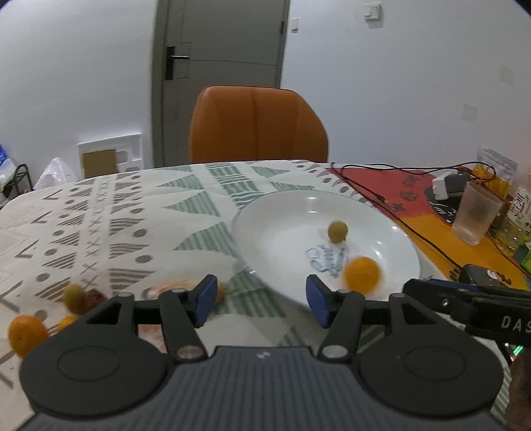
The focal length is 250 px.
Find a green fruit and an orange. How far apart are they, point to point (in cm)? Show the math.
Green fruit: at (338, 229), depth ≈ 28.3 cm
Orange: at (362, 273), depth ≈ 21.0 cm
Offset across the image ≈ 3.8 cm
Depth offset = 28.3 - 21.0 = 7.3 cm
Straight-line distance = sqrt(offset across the image^2 + depth offset^2) = sqrt(3.8^2 + 7.3^2) = 8.2 cm
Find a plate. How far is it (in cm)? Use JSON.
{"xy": [281, 232], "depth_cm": 29.2}
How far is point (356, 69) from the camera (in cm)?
92.9
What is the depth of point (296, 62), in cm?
134.3
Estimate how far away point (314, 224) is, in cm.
31.2
